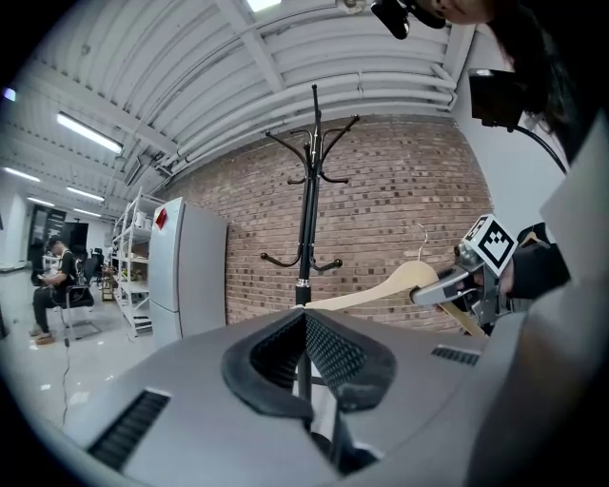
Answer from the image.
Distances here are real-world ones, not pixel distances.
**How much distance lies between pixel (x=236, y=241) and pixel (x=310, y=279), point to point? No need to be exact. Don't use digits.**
Thirty-three inches.

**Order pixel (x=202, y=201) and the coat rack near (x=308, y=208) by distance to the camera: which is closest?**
The coat rack near (x=308, y=208).

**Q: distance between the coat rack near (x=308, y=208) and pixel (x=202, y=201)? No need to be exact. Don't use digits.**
Seventy-six inches.

